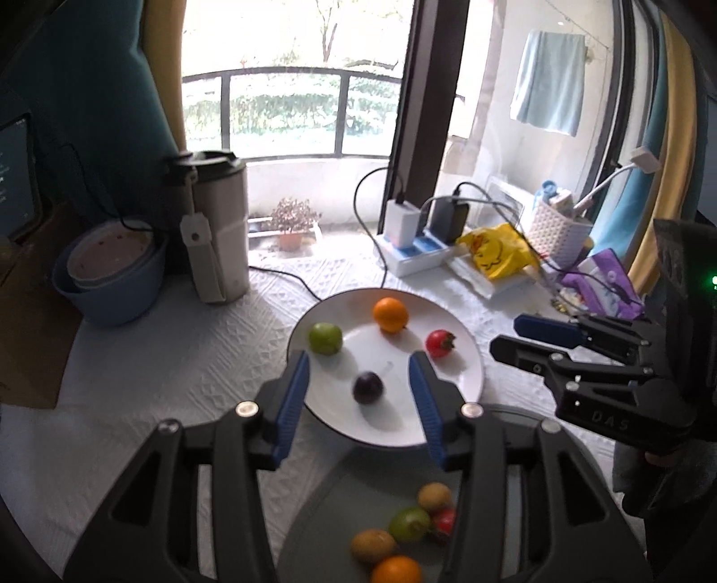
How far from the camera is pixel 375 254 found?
402 mm

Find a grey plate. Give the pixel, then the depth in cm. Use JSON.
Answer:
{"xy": [313, 515], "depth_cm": 14.3}

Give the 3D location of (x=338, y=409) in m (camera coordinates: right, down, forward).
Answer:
(-0.014, 0.098, 0.207)

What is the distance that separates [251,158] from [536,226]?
168.6 centimetres

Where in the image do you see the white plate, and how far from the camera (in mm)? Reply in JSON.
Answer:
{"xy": [466, 381], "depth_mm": 227}

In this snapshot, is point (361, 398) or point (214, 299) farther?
point (214, 299)

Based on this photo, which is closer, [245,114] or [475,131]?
[245,114]

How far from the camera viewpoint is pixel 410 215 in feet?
1.136

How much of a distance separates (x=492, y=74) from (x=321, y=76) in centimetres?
127.9

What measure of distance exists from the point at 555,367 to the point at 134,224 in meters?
0.427

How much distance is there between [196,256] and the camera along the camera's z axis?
22.6cm

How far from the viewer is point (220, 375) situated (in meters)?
0.224

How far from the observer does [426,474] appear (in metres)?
0.175

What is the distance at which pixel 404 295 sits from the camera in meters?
0.300

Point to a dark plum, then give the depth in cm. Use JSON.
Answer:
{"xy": [368, 388], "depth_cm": 20.4}

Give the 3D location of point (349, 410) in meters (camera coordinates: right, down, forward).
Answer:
(-0.005, 0.100, 0.210)

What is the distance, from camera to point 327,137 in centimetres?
165.8

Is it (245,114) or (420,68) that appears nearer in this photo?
(420,68)

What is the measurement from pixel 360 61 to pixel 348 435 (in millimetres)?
1975

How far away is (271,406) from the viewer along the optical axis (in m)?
0.081
